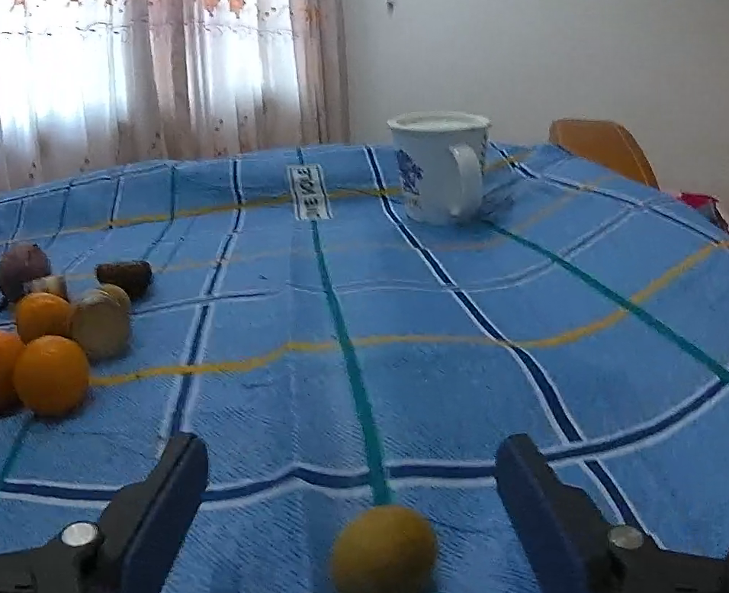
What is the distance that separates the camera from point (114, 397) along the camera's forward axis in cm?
18.9

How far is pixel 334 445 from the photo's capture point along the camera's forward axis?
0.515 feet

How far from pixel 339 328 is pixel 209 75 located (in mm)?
1787

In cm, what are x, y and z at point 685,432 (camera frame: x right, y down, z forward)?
(12.4, 5.1, 14.4)

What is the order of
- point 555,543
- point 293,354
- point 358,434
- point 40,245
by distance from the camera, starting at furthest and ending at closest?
1. point 40,245
2. point 293,354
3. point 358,434
4. point 555,543

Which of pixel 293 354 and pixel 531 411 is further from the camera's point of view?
pixel 293 354

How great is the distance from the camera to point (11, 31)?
0.885 metres

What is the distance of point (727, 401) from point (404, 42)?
264.8cm

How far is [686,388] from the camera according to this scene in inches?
6.36

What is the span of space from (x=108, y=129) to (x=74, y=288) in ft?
4.235

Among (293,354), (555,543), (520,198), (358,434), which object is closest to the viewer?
(555,543)

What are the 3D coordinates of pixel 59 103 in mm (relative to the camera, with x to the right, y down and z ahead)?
(-929, -608, 1131)

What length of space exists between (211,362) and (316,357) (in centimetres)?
5.3

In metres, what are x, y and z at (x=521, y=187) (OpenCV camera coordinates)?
(0.153, -0.106, 0.429)

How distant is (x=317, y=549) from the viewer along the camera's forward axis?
119 mm

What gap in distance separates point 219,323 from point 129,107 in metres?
1.486

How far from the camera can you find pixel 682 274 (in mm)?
214

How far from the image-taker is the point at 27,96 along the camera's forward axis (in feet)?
3.328

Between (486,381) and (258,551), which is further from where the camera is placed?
(486,381)

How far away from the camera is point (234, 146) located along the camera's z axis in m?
1.860

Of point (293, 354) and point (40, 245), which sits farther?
point (40, 245)

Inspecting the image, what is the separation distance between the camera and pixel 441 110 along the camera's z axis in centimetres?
242.5

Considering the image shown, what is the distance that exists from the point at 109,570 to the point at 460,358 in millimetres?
167
